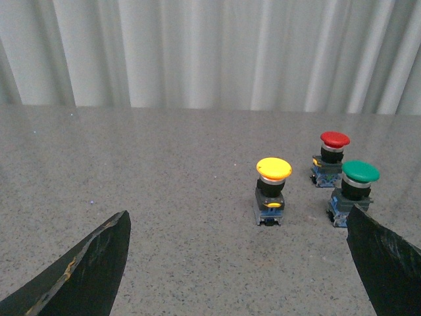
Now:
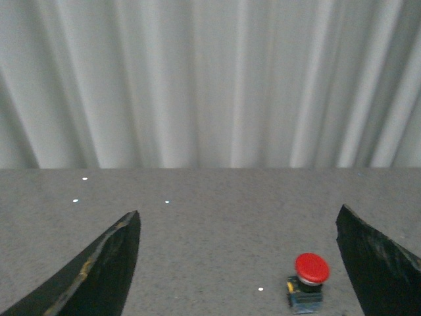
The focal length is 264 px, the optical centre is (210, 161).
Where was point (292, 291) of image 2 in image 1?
[317, 165]
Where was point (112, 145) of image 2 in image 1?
[144, 83]
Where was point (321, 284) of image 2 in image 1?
[342, 155]
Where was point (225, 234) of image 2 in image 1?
[252, 146]
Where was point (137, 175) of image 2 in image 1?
[165, 113]
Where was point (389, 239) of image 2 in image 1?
on the gripper
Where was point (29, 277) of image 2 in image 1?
[85, 165]
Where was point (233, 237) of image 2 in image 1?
[259, 148]
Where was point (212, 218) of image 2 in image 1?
[238, 137]
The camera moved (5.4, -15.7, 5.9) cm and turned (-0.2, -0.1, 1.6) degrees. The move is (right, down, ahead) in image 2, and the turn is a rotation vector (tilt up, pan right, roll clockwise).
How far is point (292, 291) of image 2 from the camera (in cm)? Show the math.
Match in image 1: (317, 165)
Lens distortion: small
Corrected for the turn = (317, 165) rotated by (0.2, 0.1, -1.6) degrees = (318, 161)
Parallax in y = 161 − 291 = -130 px
Pixels from centre = 161 − 161 = 0 px
Depth = (focal length × move down − pixels from centre × move ahead) / parallax = (264 × (-15.7) − 0 × 5.9) / (-130) = (-4144.8 − 0) / (-130) = -4144.8 / (-130) = 31.9 cm
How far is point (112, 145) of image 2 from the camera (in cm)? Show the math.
Match in image 1: (144, 83)
Lens distortion: small
Corrected for the turn = (144, 83) rotated by (0.2, 0.1, -1.6) degrees = (142, 84)
Parallax in y = 84 − 145 = -61 px
Pixels from centre = 84 − 161 = -77 px
Depth = (focal length × move down − pixels from centre × move ahead) / parallax = (264 × (-15.7) − (-77) × 5.9) / (-61) = (-4144.8 − (-454.3)) / (-61) = -3690.5 / (-61) = 60.5 cm
